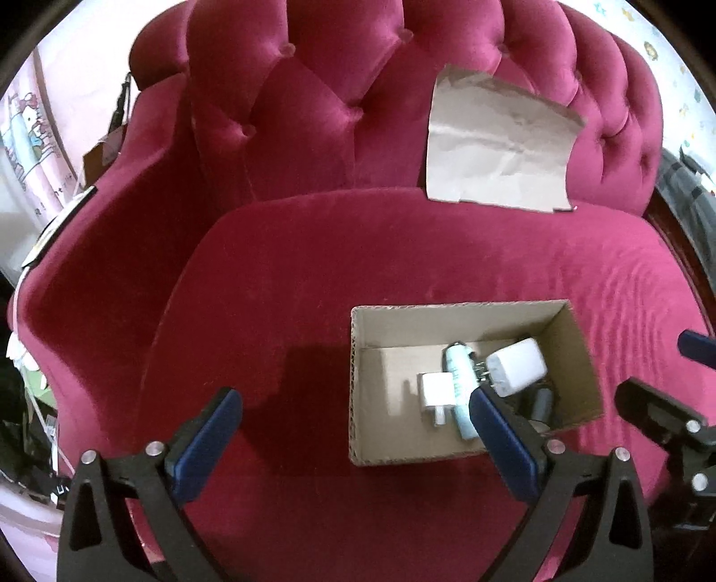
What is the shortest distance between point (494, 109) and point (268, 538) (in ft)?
2.002

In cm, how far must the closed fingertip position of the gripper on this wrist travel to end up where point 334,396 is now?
12.3

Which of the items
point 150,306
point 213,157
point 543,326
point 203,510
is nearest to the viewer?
point 203,510

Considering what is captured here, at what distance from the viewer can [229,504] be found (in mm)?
186

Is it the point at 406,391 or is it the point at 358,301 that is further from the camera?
the point at 358,301

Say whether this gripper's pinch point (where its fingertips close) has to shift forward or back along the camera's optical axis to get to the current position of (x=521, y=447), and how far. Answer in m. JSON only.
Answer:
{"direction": "back", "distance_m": 0.065}

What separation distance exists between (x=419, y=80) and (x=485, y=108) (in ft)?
0.368

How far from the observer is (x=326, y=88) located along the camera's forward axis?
0.323 meters

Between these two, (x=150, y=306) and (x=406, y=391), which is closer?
(x=406, y=391)

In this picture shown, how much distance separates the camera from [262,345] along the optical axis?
0.279m

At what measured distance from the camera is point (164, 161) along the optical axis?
1.004 feet

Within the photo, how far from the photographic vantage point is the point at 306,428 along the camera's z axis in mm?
227

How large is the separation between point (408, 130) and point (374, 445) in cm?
43.3

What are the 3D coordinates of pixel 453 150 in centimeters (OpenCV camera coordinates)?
(16.2, -25.6, 36.7)

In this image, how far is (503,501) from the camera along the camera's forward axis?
0.171m

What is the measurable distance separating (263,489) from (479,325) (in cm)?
24.7

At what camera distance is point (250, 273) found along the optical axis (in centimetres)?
34.0

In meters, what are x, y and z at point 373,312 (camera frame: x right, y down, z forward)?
(0.016, 0.003, 0.219)

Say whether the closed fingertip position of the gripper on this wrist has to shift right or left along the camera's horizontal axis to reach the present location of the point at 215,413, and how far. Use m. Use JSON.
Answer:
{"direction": "left", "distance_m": 0.049}

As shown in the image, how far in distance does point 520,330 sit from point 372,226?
0.236 m

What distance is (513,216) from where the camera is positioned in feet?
1.205

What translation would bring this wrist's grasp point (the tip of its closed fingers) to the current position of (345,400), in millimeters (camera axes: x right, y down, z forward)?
(-7, 48, 110)

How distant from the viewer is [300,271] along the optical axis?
1.096 feet

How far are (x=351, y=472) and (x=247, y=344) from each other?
17.1 cm

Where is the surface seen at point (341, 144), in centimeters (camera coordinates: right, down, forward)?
(-1.9, -27.0, 39.2)

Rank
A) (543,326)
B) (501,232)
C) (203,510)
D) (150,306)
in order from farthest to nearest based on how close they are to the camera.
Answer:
(501,232) > (150,306) > (543,326) > (203,510)

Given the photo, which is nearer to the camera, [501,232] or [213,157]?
[501,232]
